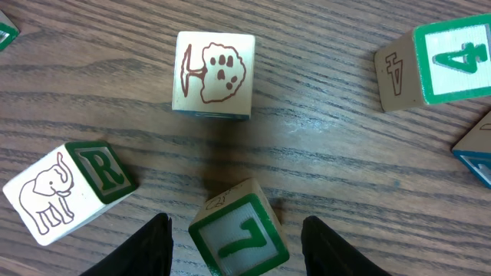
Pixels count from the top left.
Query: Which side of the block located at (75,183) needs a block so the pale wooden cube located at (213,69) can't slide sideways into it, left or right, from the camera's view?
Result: Right.
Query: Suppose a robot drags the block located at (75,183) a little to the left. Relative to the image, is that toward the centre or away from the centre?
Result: Away from the centre.
